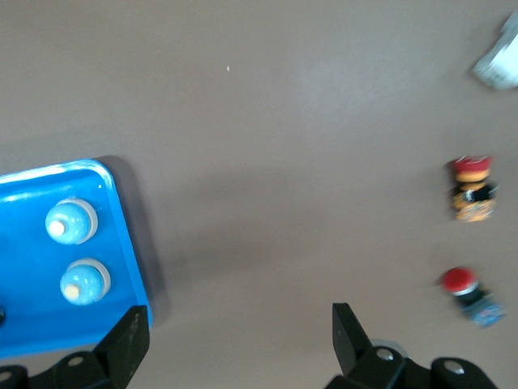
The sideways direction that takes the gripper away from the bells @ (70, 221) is right.
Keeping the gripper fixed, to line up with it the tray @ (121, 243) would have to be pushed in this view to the right.
